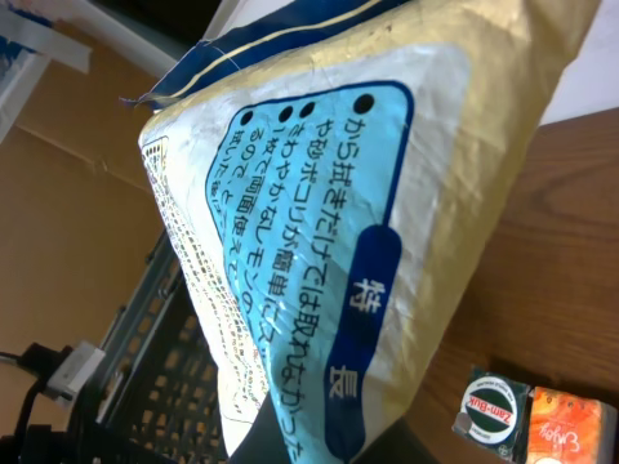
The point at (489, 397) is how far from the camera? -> ~36.6 cm
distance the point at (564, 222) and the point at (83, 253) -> ~79.3 cm
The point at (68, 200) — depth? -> ~79.8 cm
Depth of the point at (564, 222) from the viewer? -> ~41.4 cm
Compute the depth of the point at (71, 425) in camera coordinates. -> ~28.3 cm
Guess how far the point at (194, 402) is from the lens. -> ~48.4 cm
